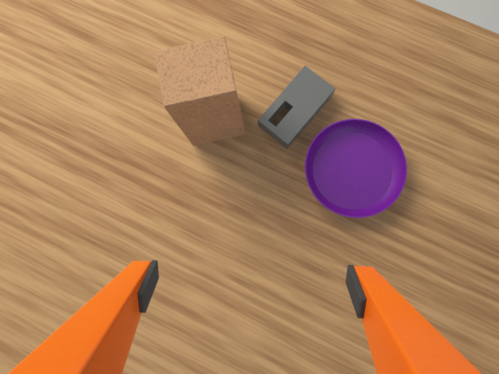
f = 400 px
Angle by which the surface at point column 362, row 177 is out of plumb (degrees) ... 90
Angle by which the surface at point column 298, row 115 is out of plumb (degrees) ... 90
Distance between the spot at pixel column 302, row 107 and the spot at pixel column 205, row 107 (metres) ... 0.127
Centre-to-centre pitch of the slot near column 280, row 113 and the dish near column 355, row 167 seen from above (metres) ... 0.096
